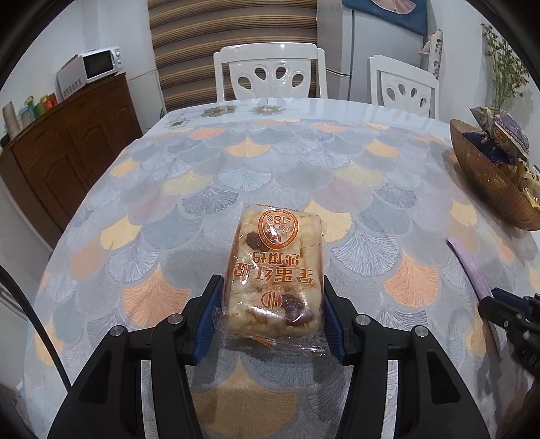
(1) Which is farther from the spot the photo was taken from, pixel x=362, y=327 or the table at x=236, y=162? Reply in plain English.
Solution: The table at x=236, y=162.
(2) What's the 3D distance pixel x=171, y=343 to the rice cake pack at x=272, y=270? Reply in plain English.
Solution: That's roughly 6 cm.
(3) Estimate the distance between the camera and pixel x=352, y=211. Reply in plain English.
Solution: Approximately 17 cm.
(4) distance from camera to the rice cake pack at x=272, y=270? Reply in plain English.
Solution: About 10 cm.
